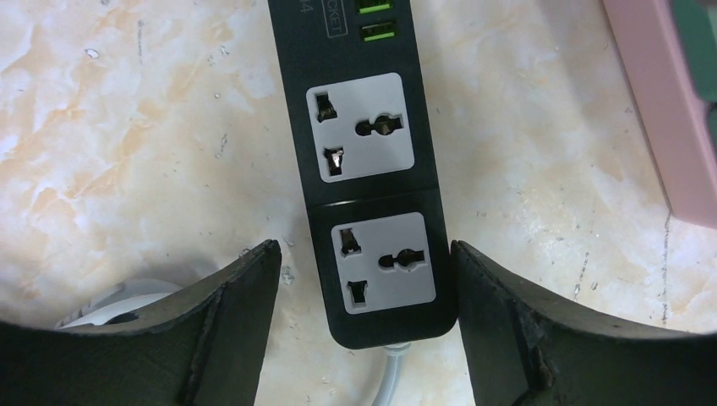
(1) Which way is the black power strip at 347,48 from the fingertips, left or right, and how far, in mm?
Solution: Left: 6 millimetres
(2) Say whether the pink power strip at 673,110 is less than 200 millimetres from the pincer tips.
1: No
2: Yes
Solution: 2
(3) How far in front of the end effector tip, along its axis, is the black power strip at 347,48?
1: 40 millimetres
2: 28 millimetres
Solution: 1
